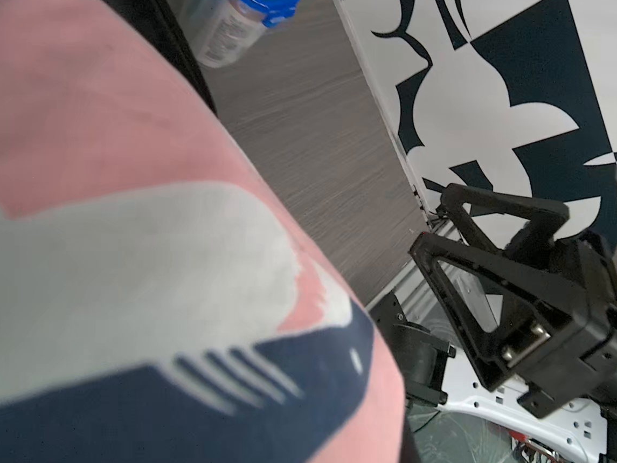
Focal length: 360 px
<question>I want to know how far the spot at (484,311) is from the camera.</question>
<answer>6.9 inches.</answer>
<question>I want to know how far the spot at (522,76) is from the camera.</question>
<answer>18.4 inches.</answer>
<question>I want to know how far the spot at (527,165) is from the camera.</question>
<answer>20.3 inches.</answer>
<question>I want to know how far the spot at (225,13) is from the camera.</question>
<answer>12.9 inches.</answer>
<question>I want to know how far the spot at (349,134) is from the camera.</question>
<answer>22.1 inches.</answer>
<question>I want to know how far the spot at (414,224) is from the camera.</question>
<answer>24.4 inches.</answer>
